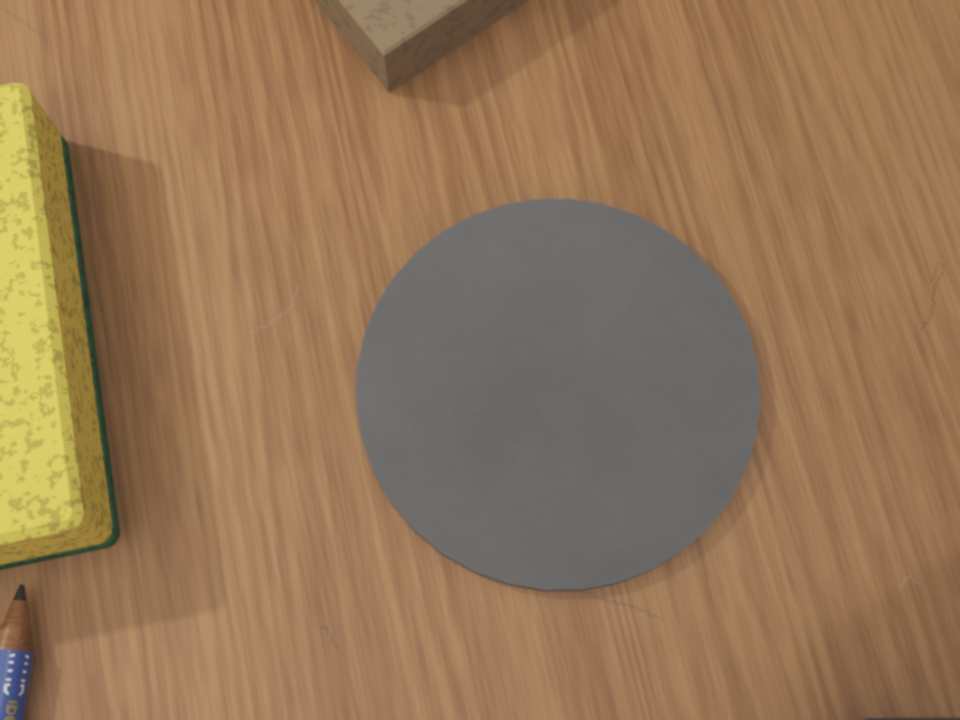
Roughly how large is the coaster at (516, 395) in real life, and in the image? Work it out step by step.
Physical size ≈ 10.1 cm
Endpoints: (356, 395), (759, 395)
Size in pixels = 759 - 356 = 403 px
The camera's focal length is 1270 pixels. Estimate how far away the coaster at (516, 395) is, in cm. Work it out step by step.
Depth = focal length · physical size / size in pixels = 1270 · 10.1 / 403 = 31.8 cm
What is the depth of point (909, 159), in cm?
34.0
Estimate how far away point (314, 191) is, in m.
0.337
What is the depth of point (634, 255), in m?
0.328
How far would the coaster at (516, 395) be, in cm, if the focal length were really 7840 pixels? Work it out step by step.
Depth = focal length · physical size / size in pixels = 7840 · 10.1 / 403 = 196.5 cm
